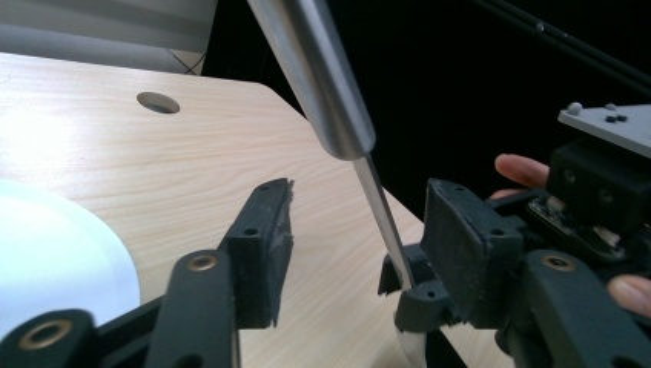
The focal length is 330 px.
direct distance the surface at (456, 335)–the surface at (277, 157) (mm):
295
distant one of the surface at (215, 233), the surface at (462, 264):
surface at (215, 233)
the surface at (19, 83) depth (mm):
323
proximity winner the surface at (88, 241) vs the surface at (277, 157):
surface at (88, 241)
